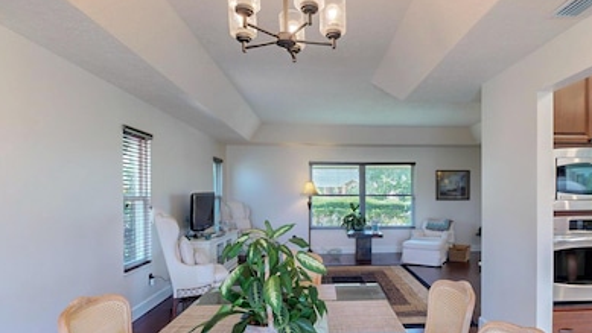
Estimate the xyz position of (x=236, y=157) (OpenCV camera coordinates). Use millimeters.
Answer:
(-1168, -159, 8566)

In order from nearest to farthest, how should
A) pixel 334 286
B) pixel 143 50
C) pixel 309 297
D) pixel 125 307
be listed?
1. pixel 309 297
2. pixel 125 307
3. pixel 334 286
4. pixel 143 50

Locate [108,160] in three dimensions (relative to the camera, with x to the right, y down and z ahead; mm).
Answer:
(-1663, -36, 3895)

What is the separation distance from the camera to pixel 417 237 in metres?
7.36

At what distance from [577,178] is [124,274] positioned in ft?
13.4

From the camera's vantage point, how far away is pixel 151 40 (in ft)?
10.4

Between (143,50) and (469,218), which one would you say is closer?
(143,50)

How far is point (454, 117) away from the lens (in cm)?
702

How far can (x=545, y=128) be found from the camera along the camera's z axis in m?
2.56

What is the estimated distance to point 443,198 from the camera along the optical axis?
27.1 feet

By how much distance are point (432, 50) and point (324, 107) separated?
3551 millimetres

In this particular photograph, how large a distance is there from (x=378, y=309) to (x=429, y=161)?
6.98 meters

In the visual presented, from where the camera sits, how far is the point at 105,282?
3.73 metres

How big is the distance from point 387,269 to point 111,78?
4.70 meters

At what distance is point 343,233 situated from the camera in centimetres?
840

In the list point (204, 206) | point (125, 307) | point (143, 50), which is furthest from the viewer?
point (204, 206)

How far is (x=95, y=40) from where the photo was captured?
2829mm

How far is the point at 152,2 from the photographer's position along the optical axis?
9.82ft

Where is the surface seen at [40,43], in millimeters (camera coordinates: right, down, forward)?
(-1659, -799, 2961)

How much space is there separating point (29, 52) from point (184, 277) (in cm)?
260

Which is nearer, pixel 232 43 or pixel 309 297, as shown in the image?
pixel 309 297

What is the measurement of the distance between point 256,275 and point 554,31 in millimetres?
2265

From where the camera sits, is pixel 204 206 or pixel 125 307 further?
pixel 204 206
